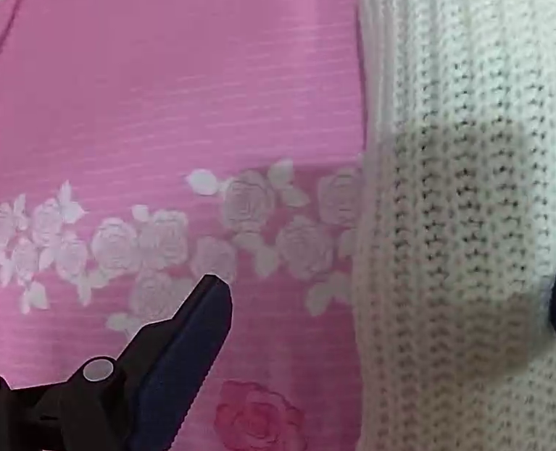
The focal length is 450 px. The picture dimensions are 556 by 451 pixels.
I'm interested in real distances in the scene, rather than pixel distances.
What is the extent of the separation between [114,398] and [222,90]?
5.75 inches

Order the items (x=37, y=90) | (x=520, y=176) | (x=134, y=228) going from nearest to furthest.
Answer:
(x=520, y=176)
(x=134, y=228)
(x=37, y=90)

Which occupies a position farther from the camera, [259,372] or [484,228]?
[259,372]

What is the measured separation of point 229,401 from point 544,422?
109 millimetres

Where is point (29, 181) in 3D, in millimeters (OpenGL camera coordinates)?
(-131, 16, -205)

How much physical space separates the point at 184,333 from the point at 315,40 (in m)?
0.142

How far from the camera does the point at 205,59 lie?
196 mm

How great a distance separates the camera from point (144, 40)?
0.209 meters

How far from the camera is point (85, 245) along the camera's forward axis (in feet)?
0.622

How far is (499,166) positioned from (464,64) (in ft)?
0.099

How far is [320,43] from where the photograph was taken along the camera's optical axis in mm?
184

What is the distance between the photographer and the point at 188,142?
188 millimetres

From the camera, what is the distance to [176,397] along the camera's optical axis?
3.48 inches

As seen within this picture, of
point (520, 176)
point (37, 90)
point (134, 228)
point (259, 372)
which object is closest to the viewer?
point (520, 176)

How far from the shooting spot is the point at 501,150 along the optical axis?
0.332 ft

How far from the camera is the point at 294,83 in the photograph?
0.597ft

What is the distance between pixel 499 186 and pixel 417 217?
0.023 meters

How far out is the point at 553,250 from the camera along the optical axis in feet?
0.319

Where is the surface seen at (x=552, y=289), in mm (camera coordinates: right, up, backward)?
(68, -19, -97)

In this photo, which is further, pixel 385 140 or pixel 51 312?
pixel 51 312

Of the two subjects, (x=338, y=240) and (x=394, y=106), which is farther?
(x=338, y=240)

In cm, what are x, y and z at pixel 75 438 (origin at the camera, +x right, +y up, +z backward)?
(-3.5, -3.6, -6.3)
